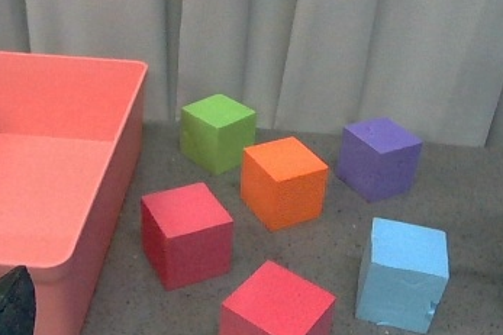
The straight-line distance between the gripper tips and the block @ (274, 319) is 301 millimetres.
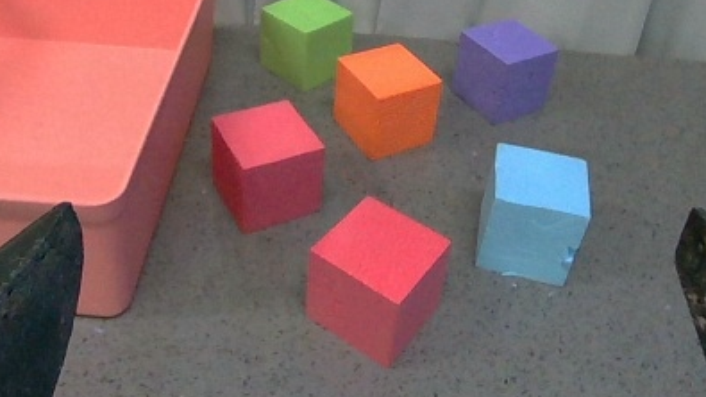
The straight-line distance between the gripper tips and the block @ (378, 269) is 302 millimetres.
